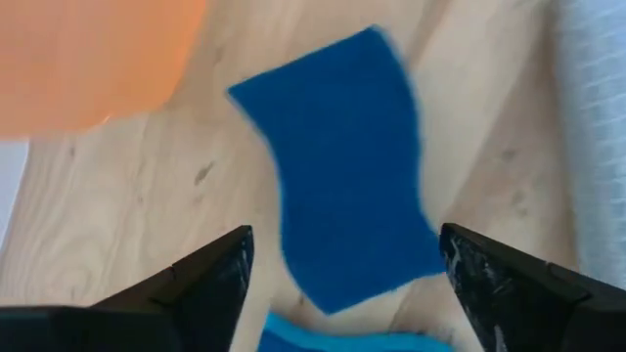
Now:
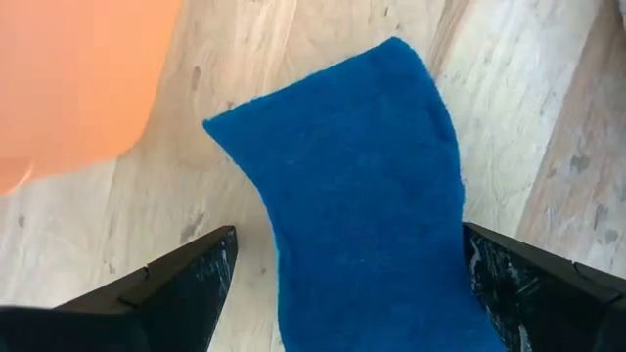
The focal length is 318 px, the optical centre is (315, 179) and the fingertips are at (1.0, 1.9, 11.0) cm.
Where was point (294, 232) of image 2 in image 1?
[292, 174]
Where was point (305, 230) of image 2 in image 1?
[301, 173]
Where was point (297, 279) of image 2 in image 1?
[294, 211]
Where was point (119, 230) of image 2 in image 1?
[148, 169]
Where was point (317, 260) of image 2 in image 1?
[310, 200]
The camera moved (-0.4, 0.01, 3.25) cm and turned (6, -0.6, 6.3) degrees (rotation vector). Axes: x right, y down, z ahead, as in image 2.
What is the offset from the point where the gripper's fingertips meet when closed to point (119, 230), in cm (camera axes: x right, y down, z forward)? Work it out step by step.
Match in image 1: (148, 169)
Lens distortion: small
Without the rotation = (148, 169) rotated by (-6, 0.6, -6.3) degrees = (153, 220)
Parallax in x = 153 − 119 = 34 px
Pixels from centre = 153 − 315 = -162 px
Depth = (focal length × move right − pixels from centre × move ahead) / parallax = (318 × (-0.4) − (-162) × 3.25) / 34 = (-127.2 − (-526.5)) / 34 = 399.3 / 34 = 11.7 cm
Right of the camera = (x − centre x) × depth / focal length = (119 − 315) × 11.7 / 318 = -7.2 cm
Down from the camera = (y − centre y) × depth / focal length = (230 − 179) × 11.7 / 318 = 1.9 cm
From the fingertips = (right, down, depth) − fingertips = (-7.2, 1.9, 11.7) − (1.0, 1.9, 11.0) = (-8.2, 0.0, 0.7) cm
Between the fingers? no
